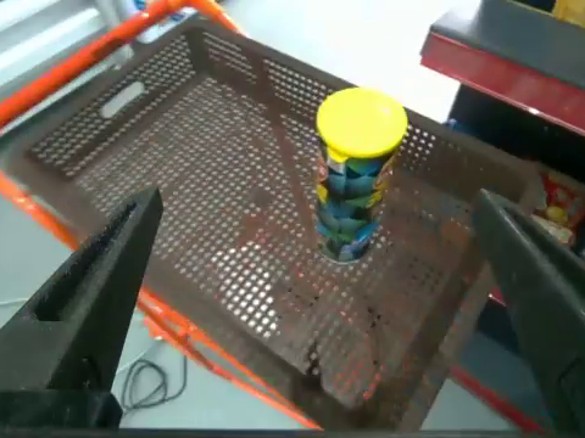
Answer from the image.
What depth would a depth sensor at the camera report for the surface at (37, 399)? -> 0.064 m.
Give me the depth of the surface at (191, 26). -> 0.569 m.
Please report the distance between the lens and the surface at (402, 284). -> 0.474 m.
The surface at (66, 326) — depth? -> 0.076 m.
